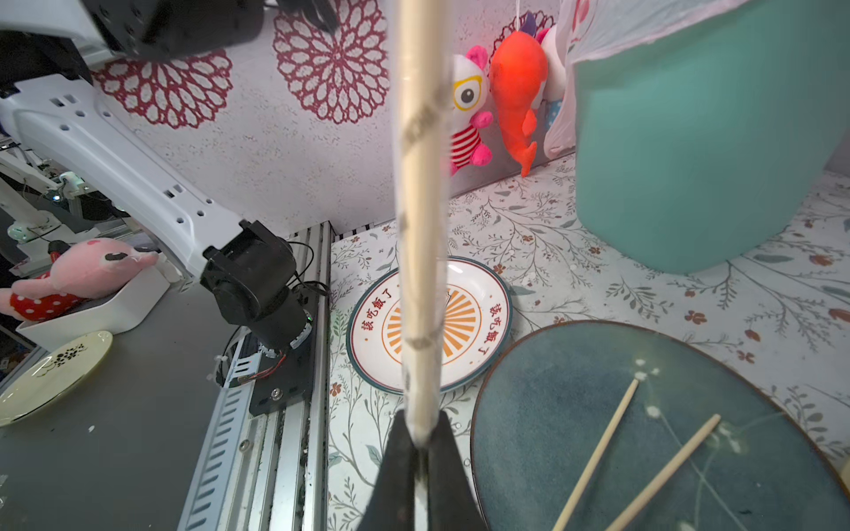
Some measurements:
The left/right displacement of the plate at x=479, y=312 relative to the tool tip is 67 mm to the right.
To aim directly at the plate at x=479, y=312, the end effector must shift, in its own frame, down.
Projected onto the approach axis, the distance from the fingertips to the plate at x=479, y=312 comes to 232 mm.
